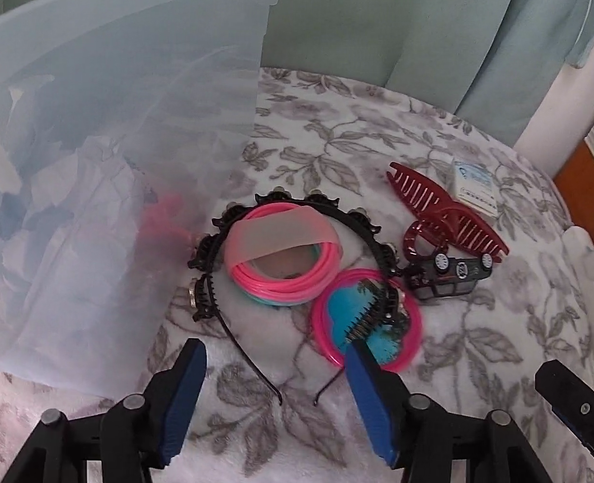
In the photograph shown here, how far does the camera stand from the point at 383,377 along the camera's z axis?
87 millimetres

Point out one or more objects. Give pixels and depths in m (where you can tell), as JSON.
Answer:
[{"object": "black headband", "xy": [352, 217], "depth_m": 0.205}, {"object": "small white box", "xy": [474, 183], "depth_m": 0.236}, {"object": "black toy car", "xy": [450, 277], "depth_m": 0.168}, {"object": "clear plastic bin", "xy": [82, 154]}, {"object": "pink-rimmed blue disc", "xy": [343, 309], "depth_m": 0.171}]

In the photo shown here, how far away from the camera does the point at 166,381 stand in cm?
8.0

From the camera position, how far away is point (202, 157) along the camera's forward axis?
160mm

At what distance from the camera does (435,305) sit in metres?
0.183

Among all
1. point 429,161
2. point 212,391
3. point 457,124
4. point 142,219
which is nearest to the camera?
point 142,219

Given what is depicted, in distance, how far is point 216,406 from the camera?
0.423 ft

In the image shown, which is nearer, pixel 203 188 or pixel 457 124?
pixel 203 188

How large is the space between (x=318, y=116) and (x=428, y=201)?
160mm

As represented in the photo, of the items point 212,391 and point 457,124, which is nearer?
point 212,391

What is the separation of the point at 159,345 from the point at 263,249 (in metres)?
0.080

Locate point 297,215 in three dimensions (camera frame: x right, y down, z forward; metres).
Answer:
(0.001, -0.016, 0.177)

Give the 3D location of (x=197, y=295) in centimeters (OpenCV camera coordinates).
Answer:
(-5.6, 3.0, 15.8)

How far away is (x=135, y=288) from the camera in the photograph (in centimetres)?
11.8

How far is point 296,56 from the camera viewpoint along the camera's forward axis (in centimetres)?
34.3

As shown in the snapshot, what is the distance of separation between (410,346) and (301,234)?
0.094 m

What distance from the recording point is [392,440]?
6.2 cm
